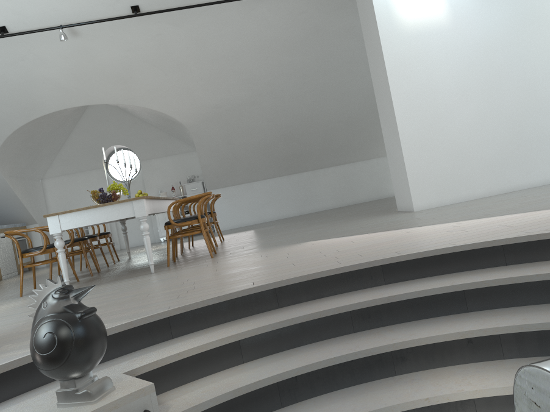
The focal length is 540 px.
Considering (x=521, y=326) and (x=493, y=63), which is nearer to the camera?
(x=521, y=326)

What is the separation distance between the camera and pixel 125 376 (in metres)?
2.68

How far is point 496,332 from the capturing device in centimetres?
282

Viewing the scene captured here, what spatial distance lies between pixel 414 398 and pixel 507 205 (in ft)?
11.2

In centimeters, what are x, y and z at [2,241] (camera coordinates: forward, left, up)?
(998, 494, -63)

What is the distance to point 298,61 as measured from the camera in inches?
366

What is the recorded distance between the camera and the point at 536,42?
22.6ft

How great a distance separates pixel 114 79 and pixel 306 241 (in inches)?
195

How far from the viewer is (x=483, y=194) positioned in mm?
6857

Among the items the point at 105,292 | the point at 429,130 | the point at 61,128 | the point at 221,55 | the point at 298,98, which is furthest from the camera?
the point at 61,128

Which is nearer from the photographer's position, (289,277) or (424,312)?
(424,312)

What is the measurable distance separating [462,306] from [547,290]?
48cm

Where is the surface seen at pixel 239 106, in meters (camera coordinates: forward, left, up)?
(9.88, 0.64, 1.82)

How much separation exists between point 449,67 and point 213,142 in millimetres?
5071

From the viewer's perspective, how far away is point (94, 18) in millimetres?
7914

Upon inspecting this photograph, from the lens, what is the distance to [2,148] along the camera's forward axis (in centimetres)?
963

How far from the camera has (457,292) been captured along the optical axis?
3.19 metres

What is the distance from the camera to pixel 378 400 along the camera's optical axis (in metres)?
2.64

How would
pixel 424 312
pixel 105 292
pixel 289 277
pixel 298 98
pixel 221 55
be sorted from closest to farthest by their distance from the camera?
pixel 424 312 → pixel 289 277 → pixel 105 292 → pixel 221 55 → pixel 298 98

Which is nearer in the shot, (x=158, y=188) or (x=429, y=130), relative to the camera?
(x=429, y=130)

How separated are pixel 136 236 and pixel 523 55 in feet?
29.0

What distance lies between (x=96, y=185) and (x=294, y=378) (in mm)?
10336

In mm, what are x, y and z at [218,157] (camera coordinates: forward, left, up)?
(10882, 1134, 977)
